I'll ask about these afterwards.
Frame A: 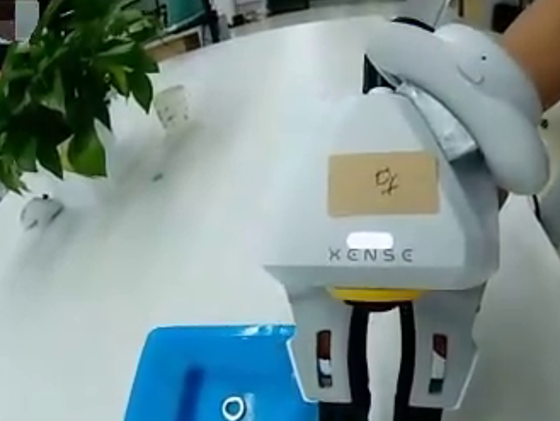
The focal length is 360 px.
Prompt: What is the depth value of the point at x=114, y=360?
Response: 29.7 centimetres.

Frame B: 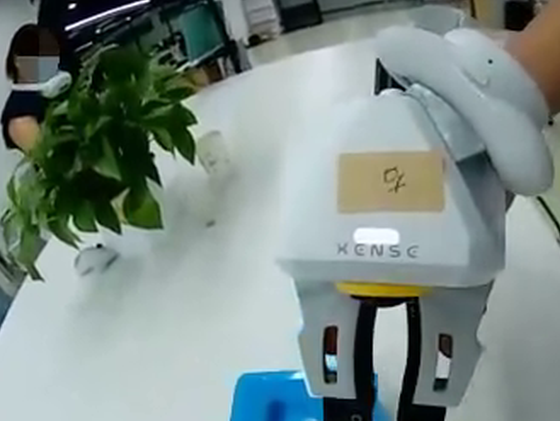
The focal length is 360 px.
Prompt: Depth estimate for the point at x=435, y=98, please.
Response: 8.5 centimetres.

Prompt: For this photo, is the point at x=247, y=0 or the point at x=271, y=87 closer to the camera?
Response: The point at x=271, y=87.

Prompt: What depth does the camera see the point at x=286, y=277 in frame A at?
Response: 9.2 centimetres.

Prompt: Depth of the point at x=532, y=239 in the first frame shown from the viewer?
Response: 27.8 centimetres.

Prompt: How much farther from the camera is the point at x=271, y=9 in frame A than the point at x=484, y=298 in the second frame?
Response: 578.8 centimetres.

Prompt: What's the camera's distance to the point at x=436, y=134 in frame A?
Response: 8.4 centimetres.

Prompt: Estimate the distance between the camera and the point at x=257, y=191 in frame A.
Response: 43.9 centimetres.

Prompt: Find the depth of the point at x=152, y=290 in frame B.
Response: 52.9 centimetres.

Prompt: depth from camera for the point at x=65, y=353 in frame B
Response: 50.8 centimetres.

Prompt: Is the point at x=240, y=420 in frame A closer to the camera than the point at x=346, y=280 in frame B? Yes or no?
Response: No.

